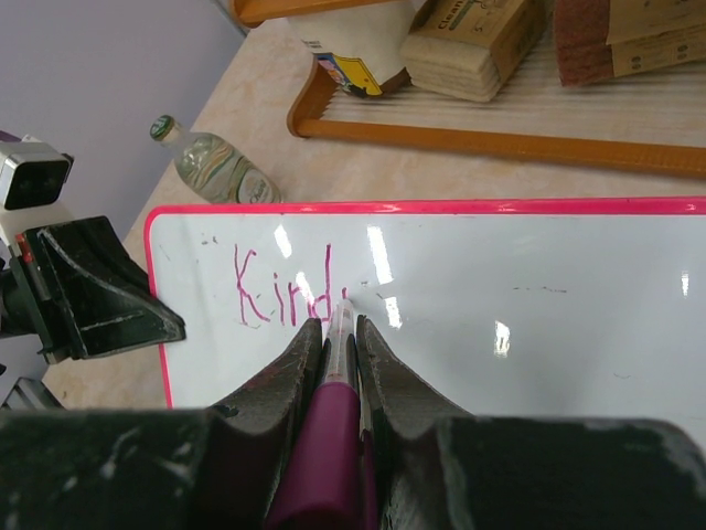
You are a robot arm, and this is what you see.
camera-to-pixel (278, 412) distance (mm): 75
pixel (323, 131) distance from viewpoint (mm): 520
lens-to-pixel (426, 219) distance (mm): 189
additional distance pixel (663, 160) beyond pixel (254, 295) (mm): 49
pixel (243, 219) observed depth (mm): 256
